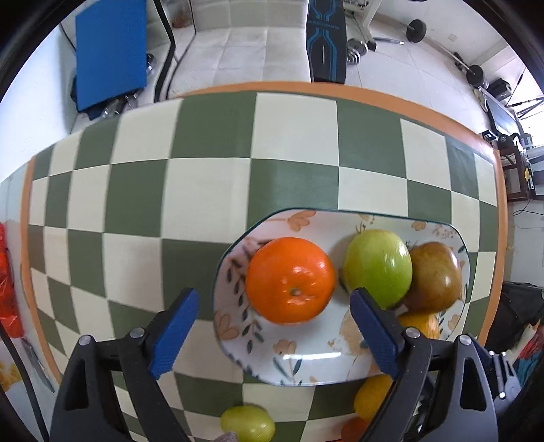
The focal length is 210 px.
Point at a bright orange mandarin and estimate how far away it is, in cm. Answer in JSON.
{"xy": [289, 279], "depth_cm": 12.1}
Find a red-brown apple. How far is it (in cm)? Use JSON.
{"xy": [434, 277], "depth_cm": 12.3}
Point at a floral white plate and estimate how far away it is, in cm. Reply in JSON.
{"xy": [306, 370], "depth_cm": 16.0}
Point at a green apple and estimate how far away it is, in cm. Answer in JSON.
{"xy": [376, 267], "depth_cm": 12.5}
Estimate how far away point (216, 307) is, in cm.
14.7
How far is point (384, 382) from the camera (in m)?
0.15
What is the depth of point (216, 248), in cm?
17.5
